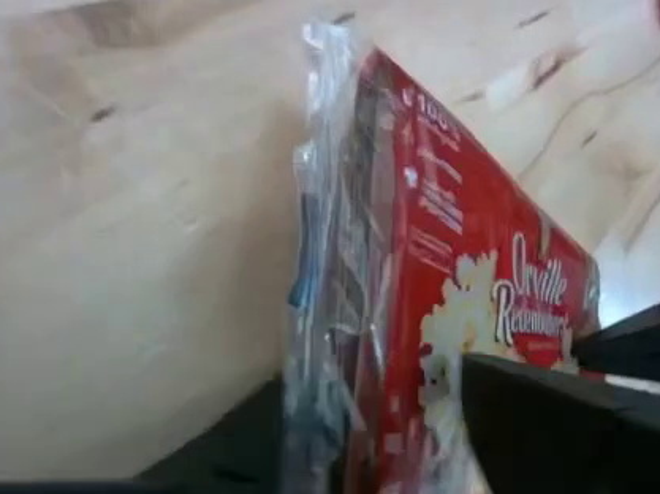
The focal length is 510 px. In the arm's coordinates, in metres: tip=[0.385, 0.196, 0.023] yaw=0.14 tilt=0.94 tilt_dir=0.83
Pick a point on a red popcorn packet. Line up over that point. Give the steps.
Red popcorn packet: at (447, 274)
Spot straight below the gripper: (387, 379)
Gap right in the picture ≈ 0.007 m
Gap up in the picture ≈ 0.022 m
Picture right, in the arm's axes = (cos(yaw), sin(yaw)) = (cos(0.14), sin(0.14)) = (0.990, 0.140)
Picture up, in the arm's axes = (-sin(yaw), cos(yaw)) = (-0.140, 0.990)
Move = gap right × picture right + gap up × picture up = 0.007 × (0.990, 0.140) + 0.022 × (-0.140, 0.990) = (0.004, 0.023) m
Target = tip + move = (0.385, 0.196) + (0.004, 0.023) = (0.389, 0.219) m
Length of the move = √(0.004² + 0.023²) = 0.023 m
Lined up to begin with (within 0.02 m)? 0.023 ≥ 0.02, so no
